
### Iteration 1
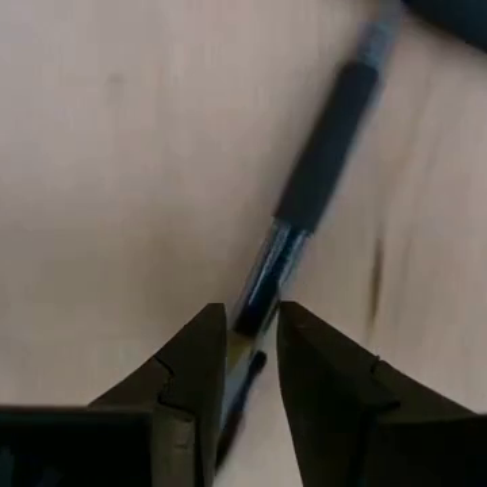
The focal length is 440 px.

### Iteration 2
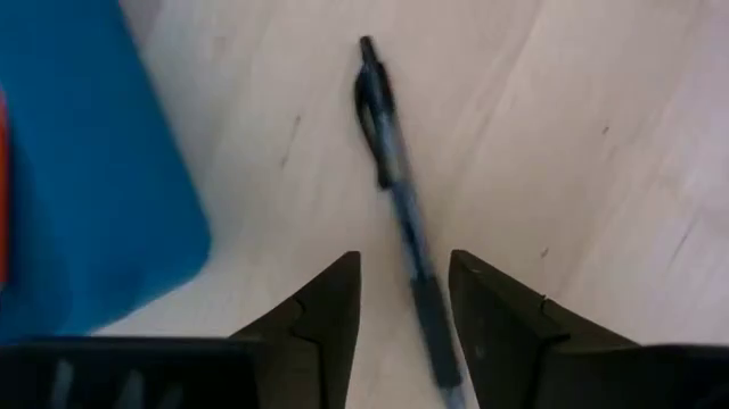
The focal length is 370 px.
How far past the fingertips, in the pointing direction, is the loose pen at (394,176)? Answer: 34 millimeters
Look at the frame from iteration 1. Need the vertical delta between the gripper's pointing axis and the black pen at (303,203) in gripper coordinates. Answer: 29 millimeters up
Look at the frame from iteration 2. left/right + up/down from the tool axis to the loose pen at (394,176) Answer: 0 millimeters left / 20 millimeters up
